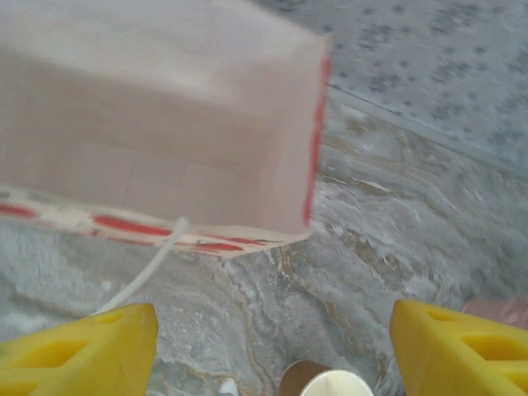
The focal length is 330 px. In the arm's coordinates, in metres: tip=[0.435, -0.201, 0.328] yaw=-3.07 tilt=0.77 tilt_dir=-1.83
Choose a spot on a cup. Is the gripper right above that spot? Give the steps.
Cup: at (307, 379)
Where the gripper would land: (192, 295)
Gap right in the picture ≈ 0.107 m
Gap up in the picture ≈ -0.077 m
Picture right, in the arm's axes = (cos(yaw), sin(yaw)) = (cos(-3.07), sin(-3.07)) = (-0.997, -0.072)
Picture up, in the arm's axes = (-sin(yaw), cos(yaw)) = (0.072, -0.997)
Move = gap right * picture right + gap up * picture up = 0.107 * (-0.997, -0.072) + (-0.077) * (0.072, -0.997) = (-0.112, 0.069) m
Goal = tip + move = (0.435, -0.201) + (-0.112, 0.069) = (0.323, -0.132) m
Distance to move = sqrt((-0.112)^2 + 0.069^2) = 0.132 m
Lined up (within 0.02 m)? 0.132 >= 0.02, so no
